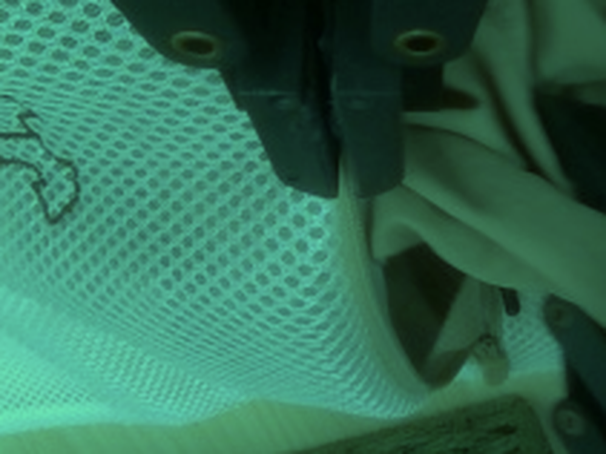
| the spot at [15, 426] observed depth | 13.1 inches |
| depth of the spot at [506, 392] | 10.5 inches |
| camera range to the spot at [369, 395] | 6.8 inches |
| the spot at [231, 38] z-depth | 2.7 inches |
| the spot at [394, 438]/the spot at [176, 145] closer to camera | the spot at [176, 145] |
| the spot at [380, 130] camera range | 3.4 inches |
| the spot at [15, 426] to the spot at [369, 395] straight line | 9.0 inches |
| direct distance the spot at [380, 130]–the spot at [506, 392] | 8.4 inches |
